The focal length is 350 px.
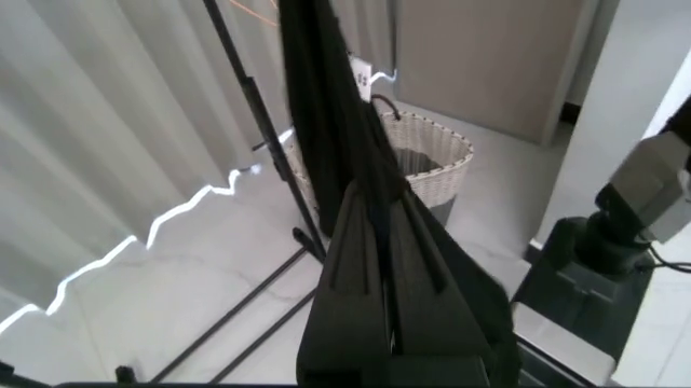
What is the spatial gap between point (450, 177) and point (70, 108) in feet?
4.103

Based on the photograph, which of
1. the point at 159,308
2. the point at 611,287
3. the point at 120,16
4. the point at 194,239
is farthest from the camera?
the point at 194,239

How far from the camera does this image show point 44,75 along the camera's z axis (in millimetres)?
1076

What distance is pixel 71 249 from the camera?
1.391m

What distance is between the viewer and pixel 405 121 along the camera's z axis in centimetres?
106.6

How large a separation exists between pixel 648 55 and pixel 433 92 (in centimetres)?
117.9

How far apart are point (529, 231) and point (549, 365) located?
0.827 meters

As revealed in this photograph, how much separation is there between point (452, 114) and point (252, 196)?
105.4cm

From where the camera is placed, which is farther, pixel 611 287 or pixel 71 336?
pixel 71 336

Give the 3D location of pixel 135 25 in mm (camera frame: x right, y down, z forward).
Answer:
(-706, -582, 1158)

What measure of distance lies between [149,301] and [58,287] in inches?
17.05

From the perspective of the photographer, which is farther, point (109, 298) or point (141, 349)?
point (109, 298)

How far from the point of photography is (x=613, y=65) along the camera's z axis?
0.646m

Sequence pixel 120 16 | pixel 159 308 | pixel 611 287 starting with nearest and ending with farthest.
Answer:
pixel 611 287, pixel 120 16, pixel 159 308

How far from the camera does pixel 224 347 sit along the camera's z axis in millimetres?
1132

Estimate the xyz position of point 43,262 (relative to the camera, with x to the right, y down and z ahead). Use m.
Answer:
(-1.176, 0.253, 1.343)

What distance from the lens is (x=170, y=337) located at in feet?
3.911

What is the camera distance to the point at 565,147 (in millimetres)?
1475

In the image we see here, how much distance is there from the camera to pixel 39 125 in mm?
1119

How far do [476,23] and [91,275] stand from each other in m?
1.907

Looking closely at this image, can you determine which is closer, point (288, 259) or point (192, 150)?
point (288, 259)

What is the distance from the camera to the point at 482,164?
1.474 meters

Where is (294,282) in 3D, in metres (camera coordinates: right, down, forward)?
(-0.182, 0.307, 1.253)
